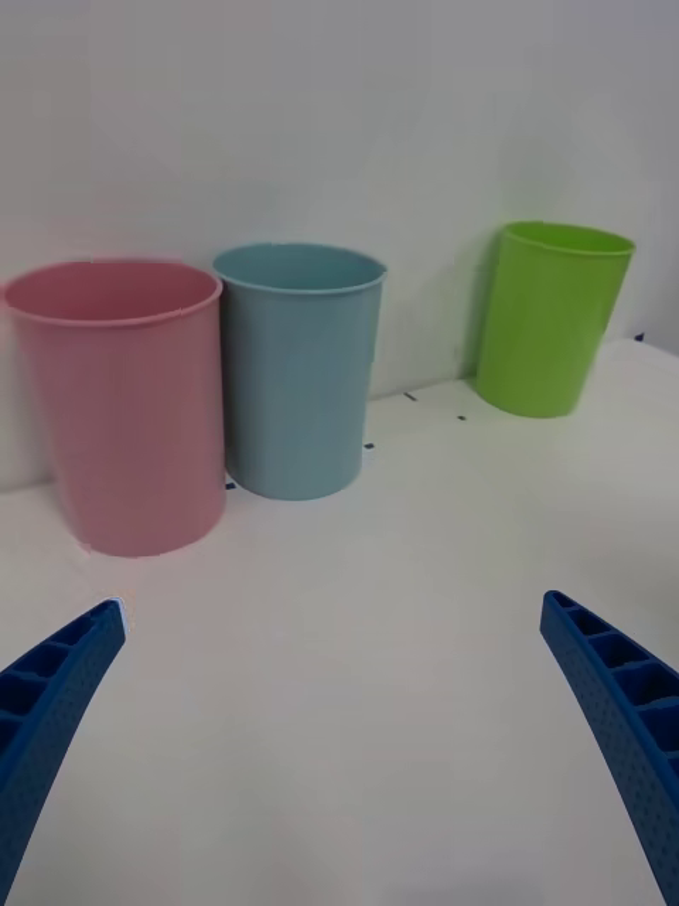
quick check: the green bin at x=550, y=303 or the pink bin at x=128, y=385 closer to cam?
Looks like the pink bin.
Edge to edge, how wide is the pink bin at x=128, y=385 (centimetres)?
The pink bin at x=128, y=385: about 14.1 centimetres.
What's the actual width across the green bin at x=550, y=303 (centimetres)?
Close to 14.5 centimetres.
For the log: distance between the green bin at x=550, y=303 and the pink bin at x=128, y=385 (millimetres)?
They're about 512 millimetres apart.
